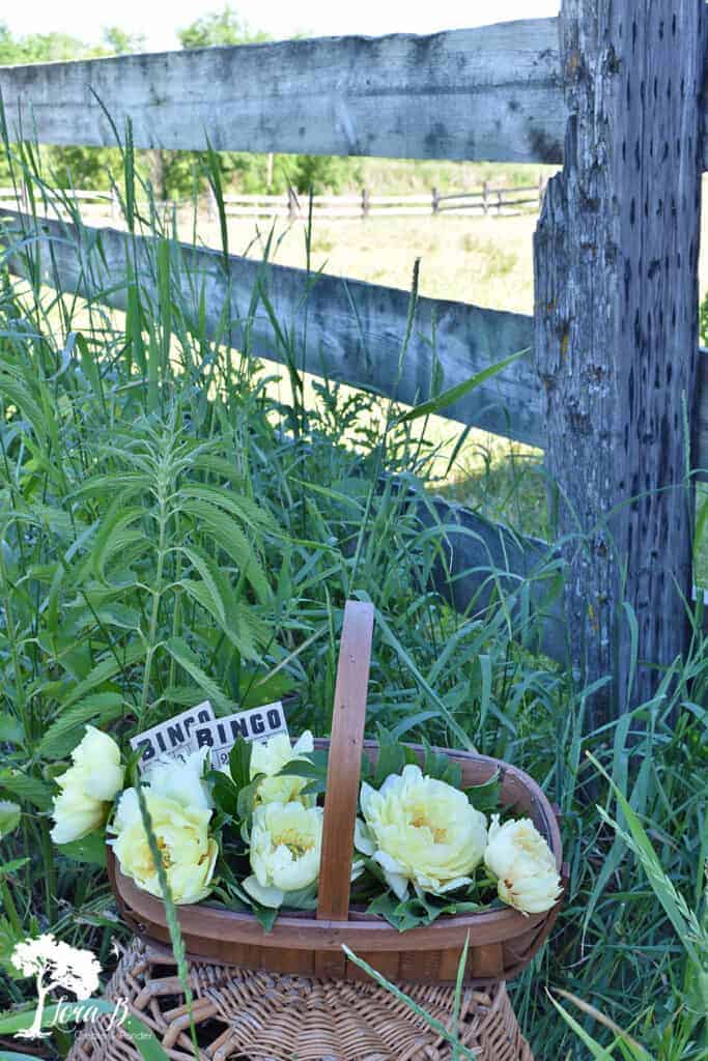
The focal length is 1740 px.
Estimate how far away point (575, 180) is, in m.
2.347
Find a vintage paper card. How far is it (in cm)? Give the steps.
Pixel: (237, 727)
Endpoints: (196, 747), (284, 713)
Size in pixels = √((284 - 196)² + (747 - 713)²) = 94 px
True size ≈ 9.3 cm
Distance = focal length · true size / size in pixels = 1740 · 9.3 / 94 = 172.1 cm
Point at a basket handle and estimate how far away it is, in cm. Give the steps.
Pixel: (346, 760)
Endpoints: (330, 919), (359, 604)
Size in pixels = √((359 - 330)² + (919 - 604)²) = 316 px
True size ≈ 26.7 cm
Distance = focal length · true size / size in pixels = 1740 · 26.7 / 316 = 147.0 cm
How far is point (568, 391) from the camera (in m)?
2.445
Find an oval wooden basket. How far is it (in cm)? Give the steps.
Pixel: (335, 914)
Endpoints: (140, 936), (555, 819)
Size in pixels = √((555 - 140)² + (936 - 819)²) = 431 px
True size ≈ 37.1 cm
Distance = focal length · true size / size in pixels = 1740 · 37.1 / 431 = 149.8 cm
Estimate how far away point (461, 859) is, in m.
1.534
